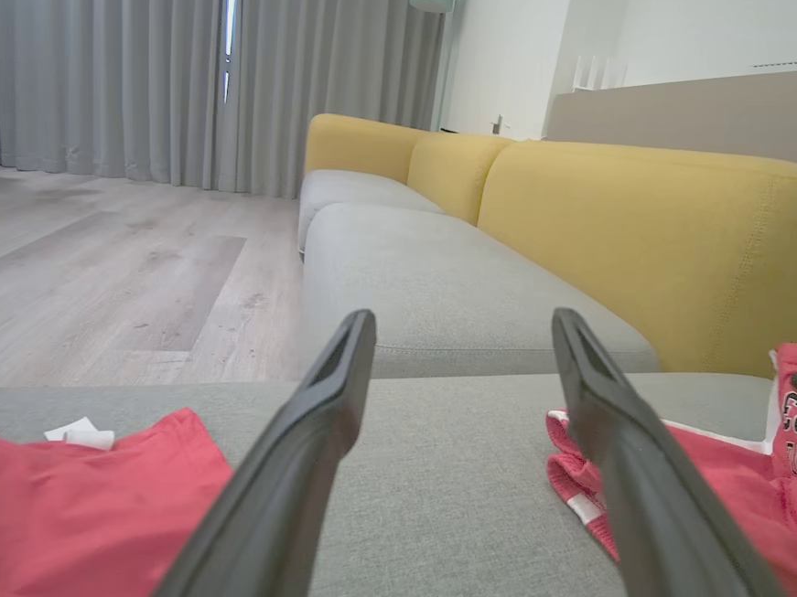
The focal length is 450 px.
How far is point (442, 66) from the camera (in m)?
3.318
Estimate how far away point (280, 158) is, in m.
3.276
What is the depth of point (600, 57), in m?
1.827
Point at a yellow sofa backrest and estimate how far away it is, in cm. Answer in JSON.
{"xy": [705, 241], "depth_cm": 75.8}
